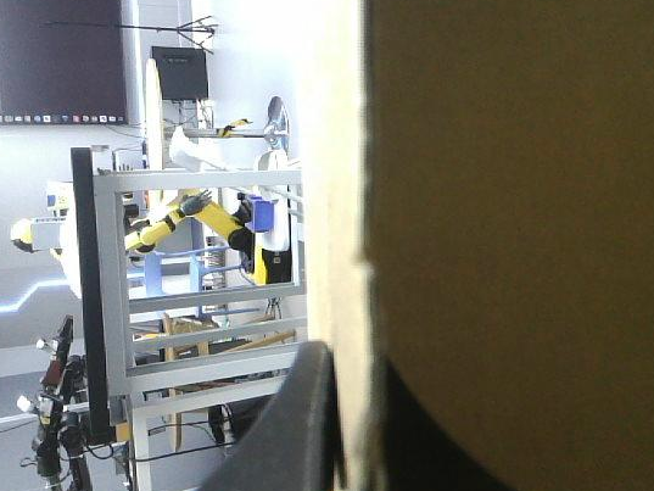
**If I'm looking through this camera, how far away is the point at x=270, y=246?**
275 cm

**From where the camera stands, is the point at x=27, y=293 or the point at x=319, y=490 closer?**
The point at x=319, y=490

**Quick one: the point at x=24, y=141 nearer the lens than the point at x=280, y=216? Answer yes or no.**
No

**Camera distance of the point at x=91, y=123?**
453 cm

